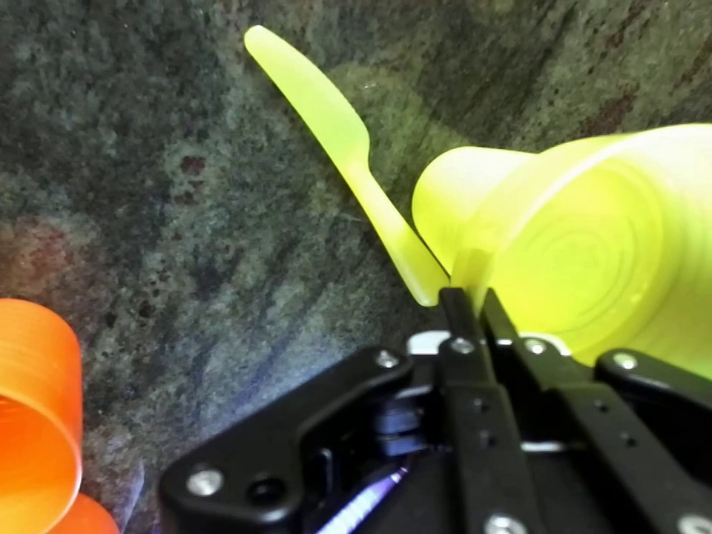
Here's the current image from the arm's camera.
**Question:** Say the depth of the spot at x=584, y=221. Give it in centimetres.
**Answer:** The camera is 20.6 cm from the spot at x=584, y=221.

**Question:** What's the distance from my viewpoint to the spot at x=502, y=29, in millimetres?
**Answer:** Close to 269 mm.

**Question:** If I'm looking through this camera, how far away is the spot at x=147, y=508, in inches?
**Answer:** Around 3.1 in.

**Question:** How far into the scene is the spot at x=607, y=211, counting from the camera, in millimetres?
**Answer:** Its depth is about 204 mm.

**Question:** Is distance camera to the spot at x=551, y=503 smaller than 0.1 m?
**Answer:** Yes.

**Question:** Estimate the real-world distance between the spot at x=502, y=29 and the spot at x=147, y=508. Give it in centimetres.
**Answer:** 26.4 cm or so.

